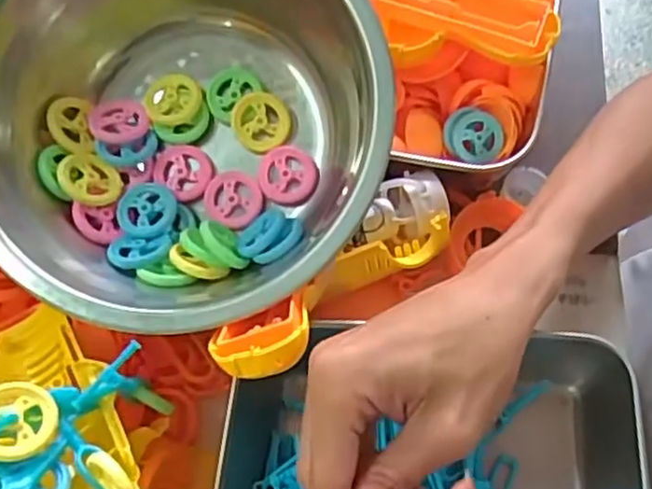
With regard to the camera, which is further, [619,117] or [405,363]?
[619,117]

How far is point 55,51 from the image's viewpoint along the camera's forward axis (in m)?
0.370

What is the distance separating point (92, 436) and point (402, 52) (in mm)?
243

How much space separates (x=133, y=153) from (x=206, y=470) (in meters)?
0.167

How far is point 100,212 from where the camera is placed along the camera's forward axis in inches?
14.49

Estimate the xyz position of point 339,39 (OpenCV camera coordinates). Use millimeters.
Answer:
(8, -98, 341)

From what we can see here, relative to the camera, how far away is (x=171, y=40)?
0.383 meters

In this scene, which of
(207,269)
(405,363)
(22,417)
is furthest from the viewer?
(207,269)

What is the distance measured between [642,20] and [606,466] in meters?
1.191

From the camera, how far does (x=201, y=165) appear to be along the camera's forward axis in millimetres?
379

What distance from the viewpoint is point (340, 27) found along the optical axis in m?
0.336

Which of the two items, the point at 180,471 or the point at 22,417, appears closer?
the point at 22,417

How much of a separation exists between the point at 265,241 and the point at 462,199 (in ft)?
0.428

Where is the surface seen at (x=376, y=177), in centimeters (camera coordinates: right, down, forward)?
(2.4, -3.0, 31.6)

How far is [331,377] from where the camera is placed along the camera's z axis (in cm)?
24.8

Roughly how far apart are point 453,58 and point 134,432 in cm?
25.8

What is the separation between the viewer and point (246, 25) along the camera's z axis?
1.229 feet

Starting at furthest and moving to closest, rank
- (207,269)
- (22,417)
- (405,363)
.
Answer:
(207,269) → (22,417) → (405,363)

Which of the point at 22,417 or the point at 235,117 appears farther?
the point at 235,117

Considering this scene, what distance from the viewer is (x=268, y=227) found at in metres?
0.356

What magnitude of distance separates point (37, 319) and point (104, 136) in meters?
0.097

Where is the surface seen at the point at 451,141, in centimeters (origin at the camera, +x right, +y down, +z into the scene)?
(7.3, -5.9, 39.2)

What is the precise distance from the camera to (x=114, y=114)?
380mm
